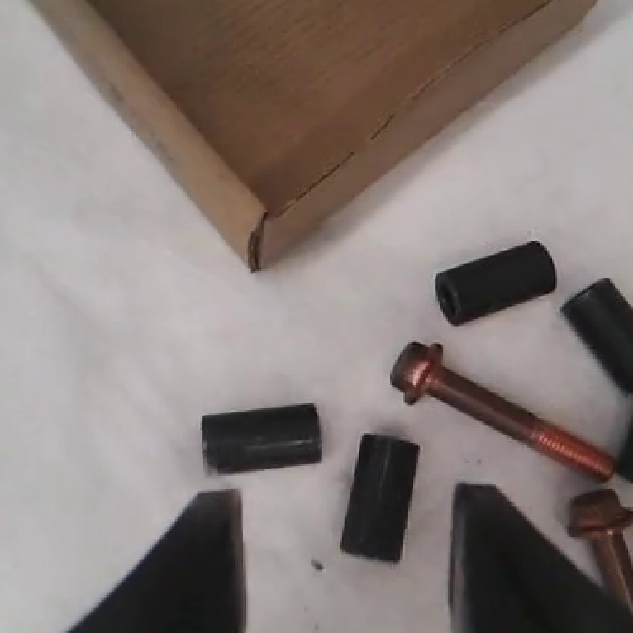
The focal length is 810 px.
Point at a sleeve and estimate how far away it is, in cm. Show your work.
Position in the image: (380, 498)
Edge pixels: (369, 559), (391, 437)
Size in the image = √((391 - 369)² + (559 - 437)²) = 124 px
Physical size ≈ 3.5 cm
Distance = focal length × physical size / size in the image = 810 × 3.5 / 124 = 22.9 cm
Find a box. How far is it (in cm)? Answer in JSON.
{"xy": [304, 60], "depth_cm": 26.3}
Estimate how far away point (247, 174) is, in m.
0.254
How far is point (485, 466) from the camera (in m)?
0.247
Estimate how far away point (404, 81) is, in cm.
26.7
